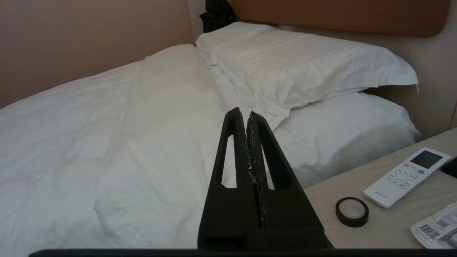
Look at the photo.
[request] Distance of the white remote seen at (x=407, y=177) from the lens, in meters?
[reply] 0.447 m
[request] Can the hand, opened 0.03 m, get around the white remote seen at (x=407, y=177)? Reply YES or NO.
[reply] NO
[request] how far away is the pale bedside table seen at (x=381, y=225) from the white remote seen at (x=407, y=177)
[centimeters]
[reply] 11.8 cm
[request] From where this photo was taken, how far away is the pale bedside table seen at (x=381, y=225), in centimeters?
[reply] 40.2 cm
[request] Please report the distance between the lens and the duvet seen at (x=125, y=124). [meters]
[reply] 0.708 m
